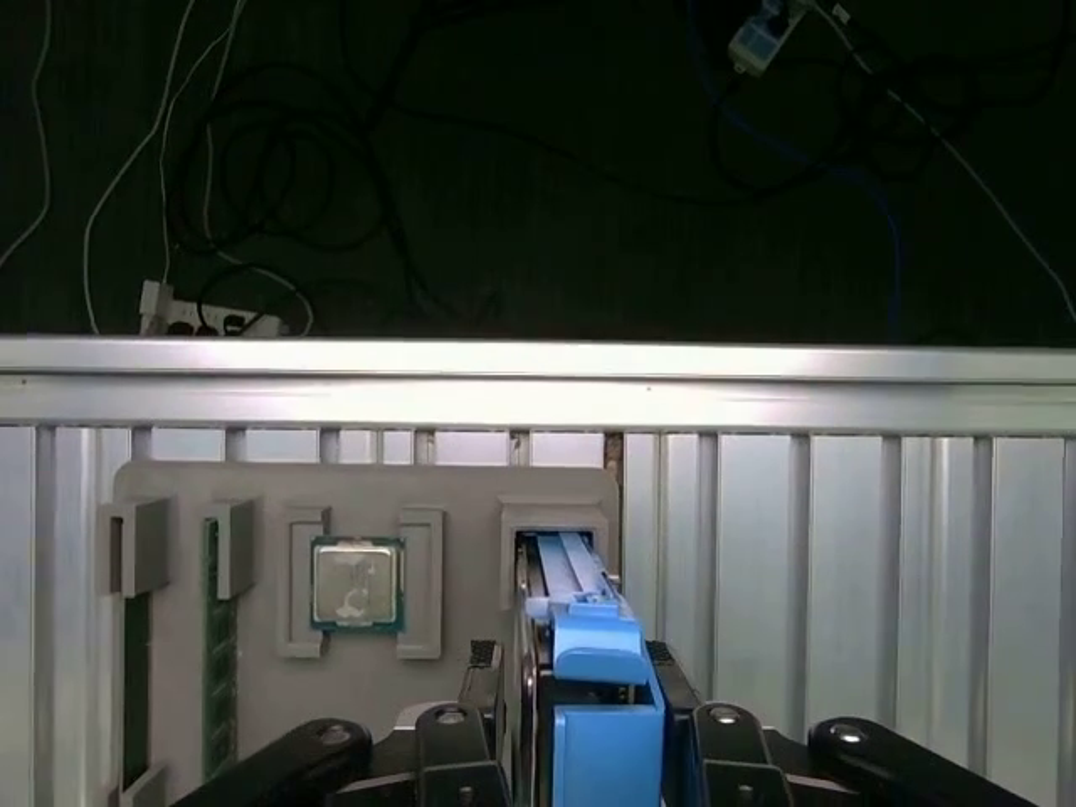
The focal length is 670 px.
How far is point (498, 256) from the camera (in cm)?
111.7
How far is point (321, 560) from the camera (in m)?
0.259
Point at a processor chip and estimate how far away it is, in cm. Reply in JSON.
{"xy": [357, 570], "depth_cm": 25.9}
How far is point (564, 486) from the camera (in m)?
0.273
